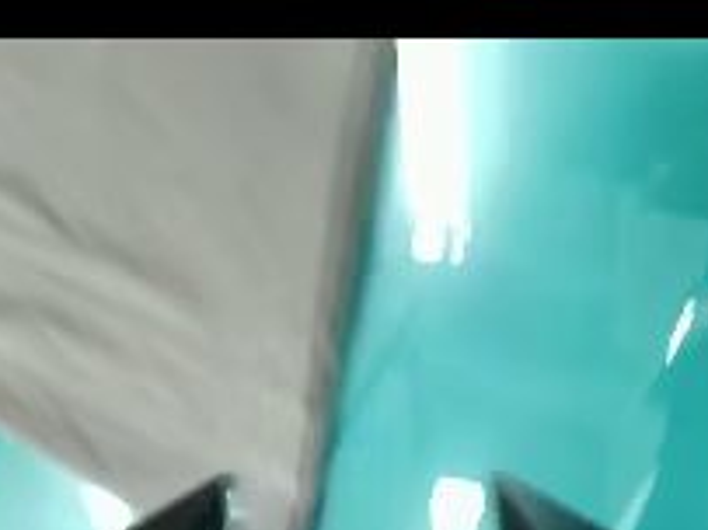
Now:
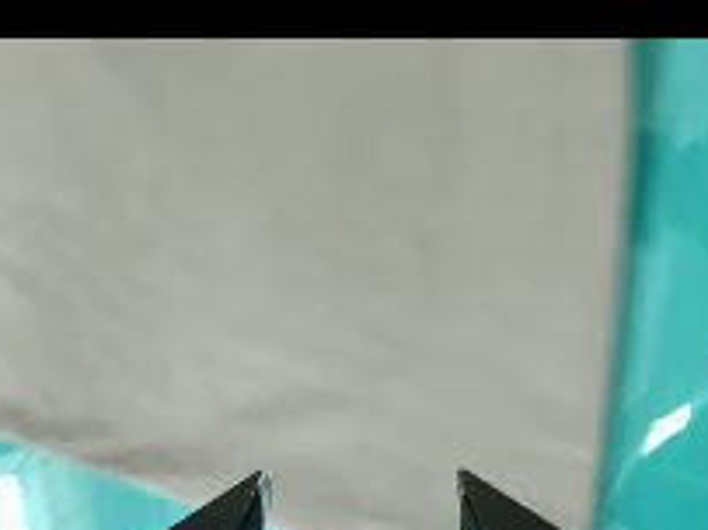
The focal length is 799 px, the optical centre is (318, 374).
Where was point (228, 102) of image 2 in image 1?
out of view
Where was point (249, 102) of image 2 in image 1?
out of view
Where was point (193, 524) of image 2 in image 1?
on the gripper
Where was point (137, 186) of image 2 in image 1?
out of view
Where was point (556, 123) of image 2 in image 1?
out of view
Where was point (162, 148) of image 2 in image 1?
out of view
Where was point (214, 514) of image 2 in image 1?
on the gripper
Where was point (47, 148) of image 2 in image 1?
out of view
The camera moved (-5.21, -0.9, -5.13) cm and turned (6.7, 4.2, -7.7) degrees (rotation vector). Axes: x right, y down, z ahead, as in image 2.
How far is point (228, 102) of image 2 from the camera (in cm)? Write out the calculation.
Match in image 1: out of view, so can't triangulate
Estimated depth ≈ 29.9 cm
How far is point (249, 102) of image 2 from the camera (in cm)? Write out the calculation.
Match in image 1: out of view, so can't triangulate
Estimated depth ≈ 29.5 cm
